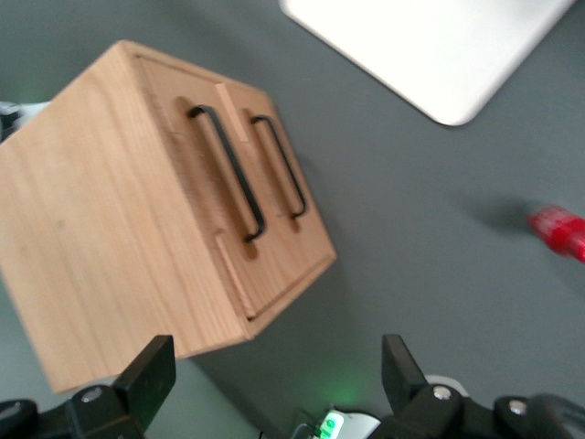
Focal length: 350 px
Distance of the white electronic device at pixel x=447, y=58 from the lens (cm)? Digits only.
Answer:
54.0
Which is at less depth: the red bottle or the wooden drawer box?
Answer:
wooden drawer box
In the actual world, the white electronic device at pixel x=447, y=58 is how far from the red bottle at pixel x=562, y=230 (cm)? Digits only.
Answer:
29.9
